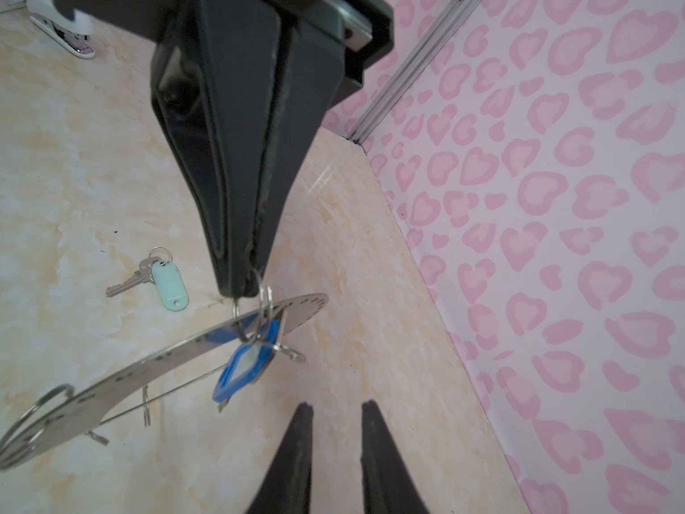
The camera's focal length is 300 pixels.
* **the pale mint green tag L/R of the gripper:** left
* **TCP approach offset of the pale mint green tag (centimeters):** 17.8
